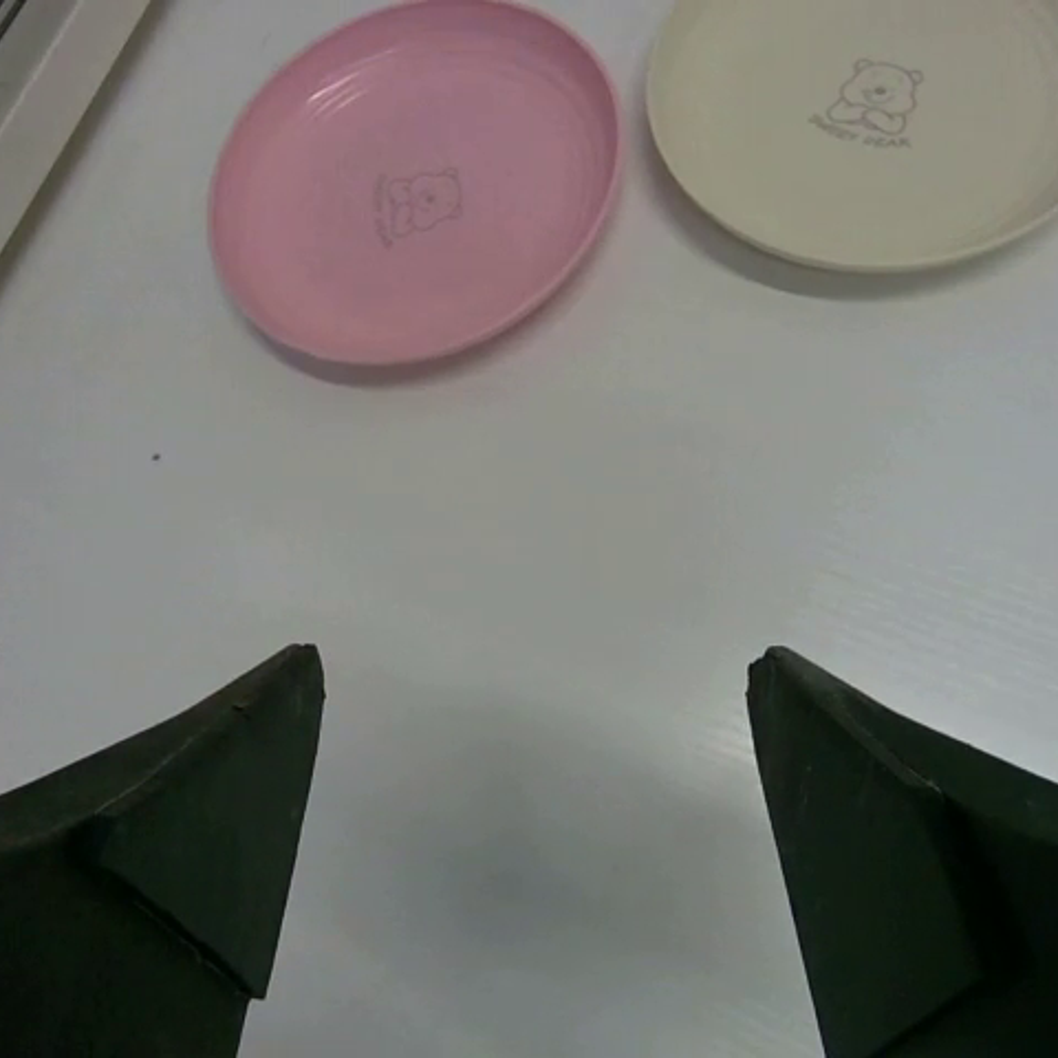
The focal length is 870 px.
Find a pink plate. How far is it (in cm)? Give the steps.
Pixel: (417, 175)
Edge pixels: (222, 279), (609, 86)
Apparent size = sqrt((609 - 222)^2 + (279 - 86)^2) = 432 px
True size ≈ 19.9 cm
Depth = focal length * true size / apparent size = 870 * 19.9 / 432 = 40.1 cm
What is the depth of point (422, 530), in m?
0.364
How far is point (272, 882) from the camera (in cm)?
12.0
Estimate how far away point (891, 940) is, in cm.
9.0
